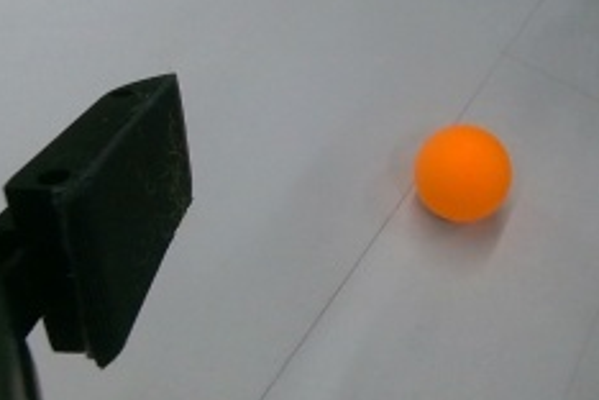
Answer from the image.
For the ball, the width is 4.0cm.
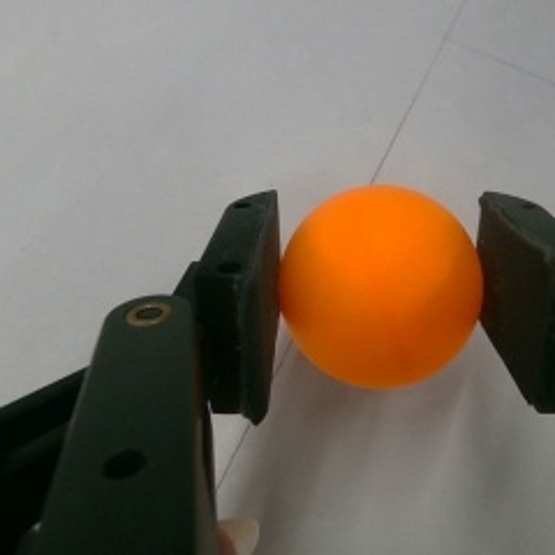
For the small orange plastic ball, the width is 4.0cm.
